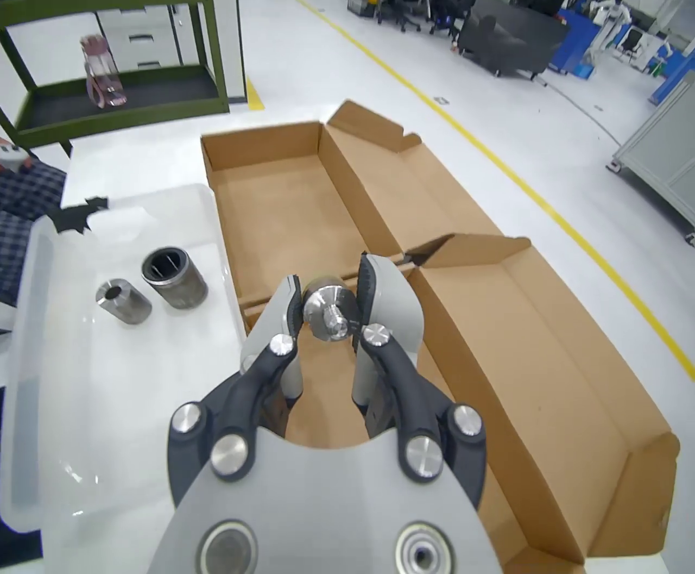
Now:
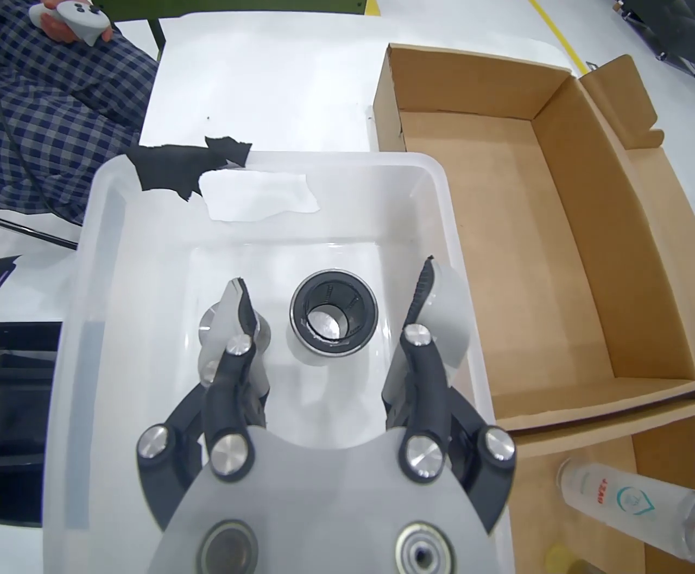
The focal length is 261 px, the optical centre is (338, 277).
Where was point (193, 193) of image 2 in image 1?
[85, 229]
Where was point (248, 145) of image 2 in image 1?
[106, 198]
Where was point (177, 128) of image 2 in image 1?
hidden
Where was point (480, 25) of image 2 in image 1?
[344, 94]
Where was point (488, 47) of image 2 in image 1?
[291, 117]
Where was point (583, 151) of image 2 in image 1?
[336, 162]
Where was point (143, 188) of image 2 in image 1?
[58, 232]
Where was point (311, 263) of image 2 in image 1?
hidden
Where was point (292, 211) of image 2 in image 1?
[148, 231]
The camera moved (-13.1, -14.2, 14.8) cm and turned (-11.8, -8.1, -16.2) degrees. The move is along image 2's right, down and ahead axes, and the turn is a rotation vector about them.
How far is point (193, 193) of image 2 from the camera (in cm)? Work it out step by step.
Same point in image 1: (85, 229)
Lens distortion: too large to triangulate
Depth by eye ≈ 16.4 cm
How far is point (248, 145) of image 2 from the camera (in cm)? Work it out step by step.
Same point in image 1: (106, 198)
Lens distortion: too large to triangulate
Depth by eye ≈ 14.0 cm
